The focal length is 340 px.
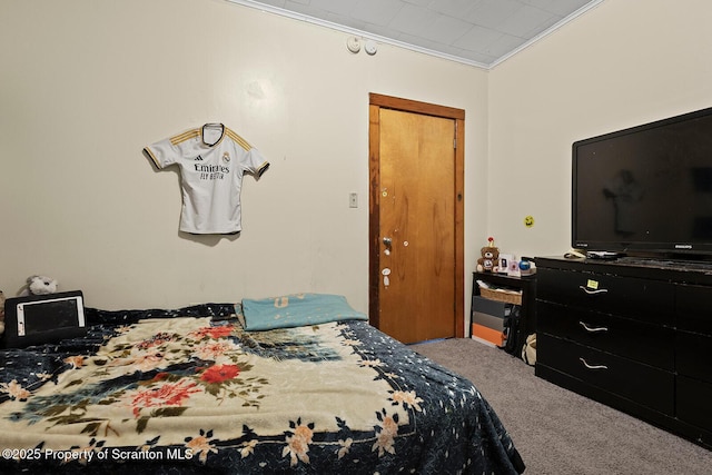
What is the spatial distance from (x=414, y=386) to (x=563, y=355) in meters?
1.54

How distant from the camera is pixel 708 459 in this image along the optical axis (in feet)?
4.77

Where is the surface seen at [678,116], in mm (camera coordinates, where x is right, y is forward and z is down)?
(1732, 1806, -652)

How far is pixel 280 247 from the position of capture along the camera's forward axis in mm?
2441

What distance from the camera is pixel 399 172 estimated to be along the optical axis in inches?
113

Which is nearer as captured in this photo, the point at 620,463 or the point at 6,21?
the point at 620,463

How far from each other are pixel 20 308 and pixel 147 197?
2.71ft

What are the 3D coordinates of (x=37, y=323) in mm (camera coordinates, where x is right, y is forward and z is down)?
(-1564, 1647, 420)

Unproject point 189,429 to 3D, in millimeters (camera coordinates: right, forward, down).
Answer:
(-442, 893, 512)

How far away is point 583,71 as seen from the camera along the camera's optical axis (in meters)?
2.46

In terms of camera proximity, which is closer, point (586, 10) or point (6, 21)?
point (6, 21)

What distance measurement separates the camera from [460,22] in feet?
8.46

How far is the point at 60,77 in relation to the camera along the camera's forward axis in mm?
1928

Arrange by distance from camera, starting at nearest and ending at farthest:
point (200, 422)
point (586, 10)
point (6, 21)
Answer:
point (200, 422) → point (6, 21) → point (586, 10)

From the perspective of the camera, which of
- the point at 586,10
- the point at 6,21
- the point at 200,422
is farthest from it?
the point at 586,10

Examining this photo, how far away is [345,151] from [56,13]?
1884 millimetres

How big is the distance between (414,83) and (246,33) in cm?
140

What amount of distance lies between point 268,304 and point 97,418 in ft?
3.95

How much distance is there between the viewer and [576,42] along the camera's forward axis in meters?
2.49

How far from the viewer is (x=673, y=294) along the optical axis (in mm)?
1618

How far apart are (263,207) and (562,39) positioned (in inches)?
103

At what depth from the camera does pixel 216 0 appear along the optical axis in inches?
88.6

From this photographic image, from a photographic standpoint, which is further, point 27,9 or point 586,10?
point 586,10
